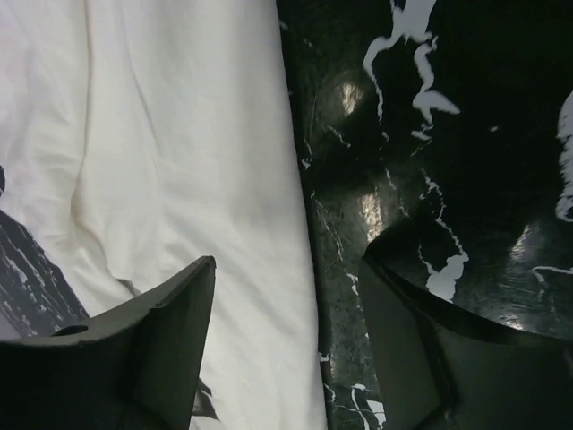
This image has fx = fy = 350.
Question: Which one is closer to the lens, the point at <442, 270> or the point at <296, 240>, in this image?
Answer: The point at <442, 270>

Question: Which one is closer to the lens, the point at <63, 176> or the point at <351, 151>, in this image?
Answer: The point at <351, 151>

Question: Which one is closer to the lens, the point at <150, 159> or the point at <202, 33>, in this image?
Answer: The point at <202, 33>

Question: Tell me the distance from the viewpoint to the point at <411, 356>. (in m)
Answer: 0.088 metres

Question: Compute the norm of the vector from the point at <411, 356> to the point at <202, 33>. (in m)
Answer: 0.129 metres

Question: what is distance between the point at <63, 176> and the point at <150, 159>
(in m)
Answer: 0.075 metres

